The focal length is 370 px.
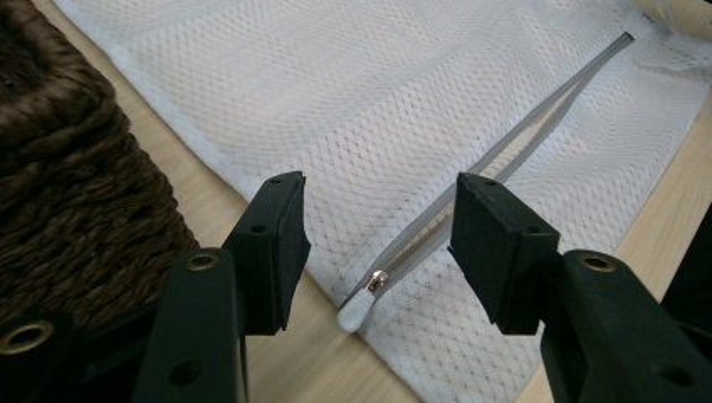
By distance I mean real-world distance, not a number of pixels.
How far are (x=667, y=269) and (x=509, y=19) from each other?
0.227m

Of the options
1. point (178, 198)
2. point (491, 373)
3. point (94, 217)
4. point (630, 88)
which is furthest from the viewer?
point (630, 88)

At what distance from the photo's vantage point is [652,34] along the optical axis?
0.329 metres

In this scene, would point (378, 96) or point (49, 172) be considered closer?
point (49, 172)

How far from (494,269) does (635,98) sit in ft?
0.937

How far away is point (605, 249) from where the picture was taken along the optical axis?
0.206 meters

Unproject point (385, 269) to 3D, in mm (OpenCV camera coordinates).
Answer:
(14, 33, 176)

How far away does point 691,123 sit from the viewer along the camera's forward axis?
0.889ft

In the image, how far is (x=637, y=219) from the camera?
220 mm

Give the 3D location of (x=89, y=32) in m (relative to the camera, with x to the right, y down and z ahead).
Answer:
(-0.182, -0.115, 0.247)

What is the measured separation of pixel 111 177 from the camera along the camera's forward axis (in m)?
0.087

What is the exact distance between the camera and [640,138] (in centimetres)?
25.7

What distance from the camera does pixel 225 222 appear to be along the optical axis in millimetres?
191

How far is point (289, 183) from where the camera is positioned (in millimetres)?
105

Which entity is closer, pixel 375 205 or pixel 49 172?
pixel 49 172

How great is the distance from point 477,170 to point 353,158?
0.076m

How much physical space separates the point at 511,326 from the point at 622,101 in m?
0.279

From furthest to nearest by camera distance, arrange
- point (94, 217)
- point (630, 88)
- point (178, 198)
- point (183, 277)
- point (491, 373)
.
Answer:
point (630, 88) → point (178, 198) → point (491, 373) → point (94, 217) → point (183, 277)

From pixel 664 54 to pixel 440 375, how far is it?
1.128ft

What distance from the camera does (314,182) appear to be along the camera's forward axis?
0.671ft

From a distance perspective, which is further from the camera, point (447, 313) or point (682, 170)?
point (682, 170)

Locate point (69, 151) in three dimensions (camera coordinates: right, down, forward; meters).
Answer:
(-0.060, -0.010, 0.076)
